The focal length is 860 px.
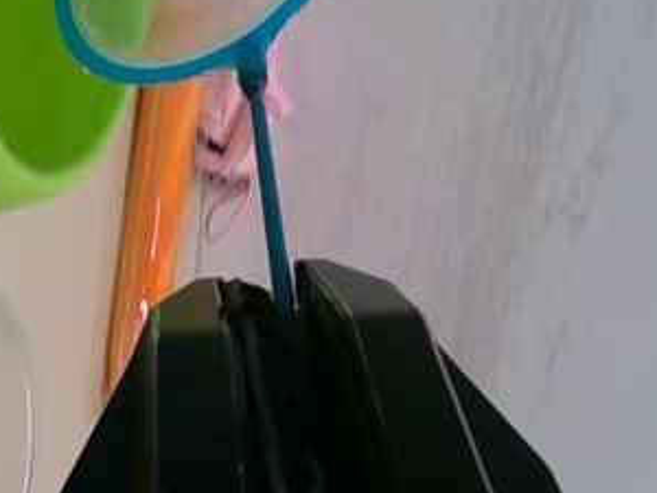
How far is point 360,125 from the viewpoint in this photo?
0.730m

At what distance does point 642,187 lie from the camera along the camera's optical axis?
0.692m

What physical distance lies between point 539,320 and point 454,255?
0.090 meters

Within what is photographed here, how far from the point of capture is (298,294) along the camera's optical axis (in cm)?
8.5

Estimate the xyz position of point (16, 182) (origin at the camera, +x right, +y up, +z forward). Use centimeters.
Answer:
(-6.6, 1.4, 17.5)

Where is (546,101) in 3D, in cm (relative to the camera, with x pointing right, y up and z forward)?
(16.6, 11.1, 70.7)

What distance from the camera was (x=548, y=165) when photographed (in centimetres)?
71.8

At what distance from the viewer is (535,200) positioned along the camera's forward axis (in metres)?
0.728

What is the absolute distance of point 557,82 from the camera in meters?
0.701

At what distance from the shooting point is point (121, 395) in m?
0.068

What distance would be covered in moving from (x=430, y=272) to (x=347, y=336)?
692 mm

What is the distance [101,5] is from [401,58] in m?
0.566

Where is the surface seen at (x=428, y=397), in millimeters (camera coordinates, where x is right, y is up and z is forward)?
(7, -12, 67)

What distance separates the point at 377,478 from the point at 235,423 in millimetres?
12

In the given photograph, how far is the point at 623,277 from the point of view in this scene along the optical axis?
0.722m

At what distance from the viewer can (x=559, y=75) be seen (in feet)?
2.290
